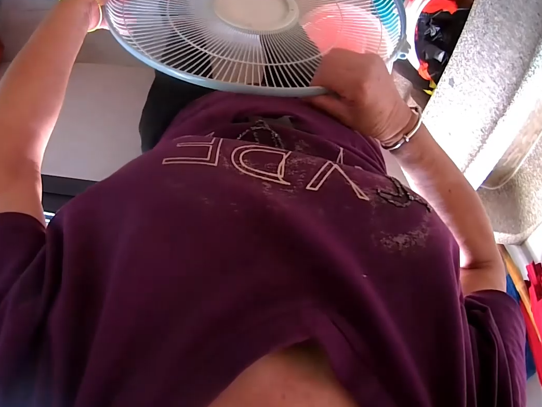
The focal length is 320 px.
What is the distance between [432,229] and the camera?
0.188m

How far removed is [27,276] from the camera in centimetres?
13.7

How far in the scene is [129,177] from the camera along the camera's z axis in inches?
7.00

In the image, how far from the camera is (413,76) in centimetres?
93.2

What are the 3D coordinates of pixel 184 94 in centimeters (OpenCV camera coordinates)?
(-13.0, -17.1, 46.9)

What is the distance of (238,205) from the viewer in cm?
16.7

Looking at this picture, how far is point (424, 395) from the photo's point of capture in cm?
13.3

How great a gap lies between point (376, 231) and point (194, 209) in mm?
104

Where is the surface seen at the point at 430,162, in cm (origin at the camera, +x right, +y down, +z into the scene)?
(18.3, -4.3, 33.0)

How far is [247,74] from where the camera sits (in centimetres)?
37.4

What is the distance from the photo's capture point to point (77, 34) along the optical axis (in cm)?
28.1

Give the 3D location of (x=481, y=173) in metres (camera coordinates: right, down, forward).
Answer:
(0.427, -0.054, 0.536)

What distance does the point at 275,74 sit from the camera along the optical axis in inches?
15.16
